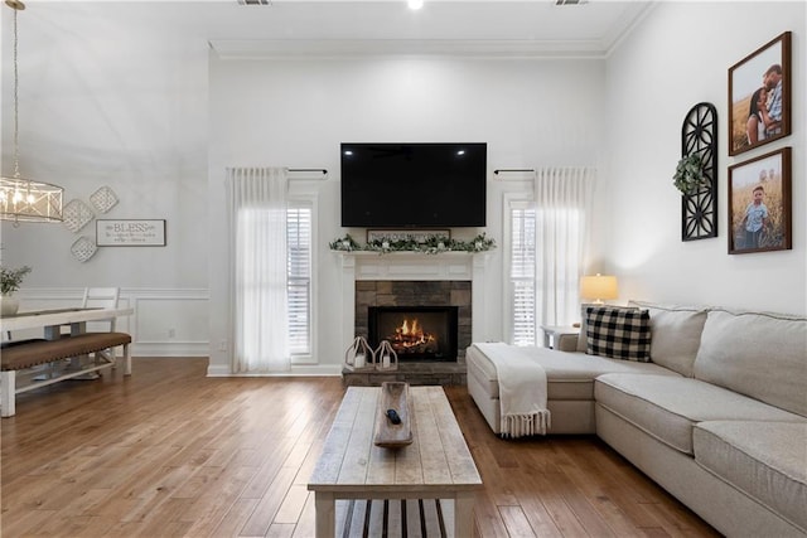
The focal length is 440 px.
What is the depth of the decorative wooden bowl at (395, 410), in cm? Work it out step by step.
Edges: (393, 381), (393, 448)
Real span ~ 32.3 cm
Span in pixels = 448 - 381 = 67 px
Depth = focal length * real span / span in pixels = 440 * 32.3 / 67 = 212.1 cm
